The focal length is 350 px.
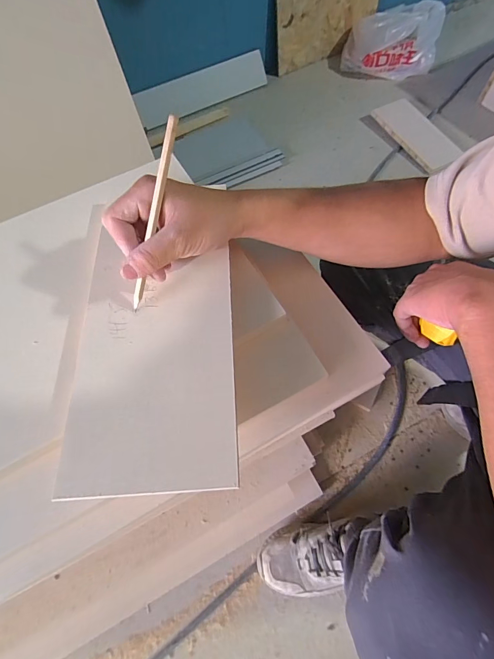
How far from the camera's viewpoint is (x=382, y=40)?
1181mm

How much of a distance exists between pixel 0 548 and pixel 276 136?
3.933ft

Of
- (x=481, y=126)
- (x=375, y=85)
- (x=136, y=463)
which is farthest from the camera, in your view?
(x=375, y=85)

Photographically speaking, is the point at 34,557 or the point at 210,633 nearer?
the point at 34,557

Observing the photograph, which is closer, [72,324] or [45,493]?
[45,493]

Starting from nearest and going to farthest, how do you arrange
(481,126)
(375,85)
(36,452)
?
(36,452) → (481,126) → (375,85)

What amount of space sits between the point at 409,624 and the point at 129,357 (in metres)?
0.272

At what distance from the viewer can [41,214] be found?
39.3 centimetres

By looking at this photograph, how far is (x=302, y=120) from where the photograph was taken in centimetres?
116.3

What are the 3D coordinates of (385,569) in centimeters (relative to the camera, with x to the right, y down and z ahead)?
(10.1, 17.4, 27.4)

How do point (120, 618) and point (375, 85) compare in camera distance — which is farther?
point (375, 85)

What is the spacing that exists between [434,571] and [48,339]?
357 millimetres

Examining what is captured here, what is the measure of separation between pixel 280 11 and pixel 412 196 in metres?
1.229

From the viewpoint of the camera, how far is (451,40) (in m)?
1.326

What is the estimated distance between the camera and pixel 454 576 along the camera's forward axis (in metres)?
0.246

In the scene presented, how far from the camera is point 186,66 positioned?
4.030 feet

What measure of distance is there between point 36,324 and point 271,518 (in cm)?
52.9

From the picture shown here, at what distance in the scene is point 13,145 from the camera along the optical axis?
861 millimetres

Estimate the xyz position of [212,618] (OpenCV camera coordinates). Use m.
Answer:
(-0.060, 0.499, 0.659)

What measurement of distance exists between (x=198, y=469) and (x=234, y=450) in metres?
0.029

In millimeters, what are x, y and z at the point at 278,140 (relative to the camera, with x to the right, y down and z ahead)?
(102, -626, 1118)

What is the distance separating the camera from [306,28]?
1.208 meters

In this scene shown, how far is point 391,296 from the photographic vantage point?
566mm
